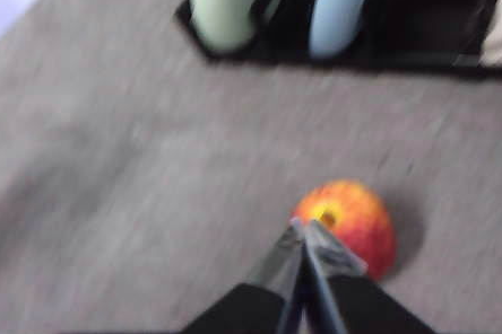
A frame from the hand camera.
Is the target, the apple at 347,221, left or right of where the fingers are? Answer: For the apple at 347,221, it's right.
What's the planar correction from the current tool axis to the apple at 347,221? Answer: Move 29 millimetres to the right and 101 millimetres down.
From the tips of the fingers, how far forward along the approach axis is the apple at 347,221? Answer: I'd say 179 millimetres.
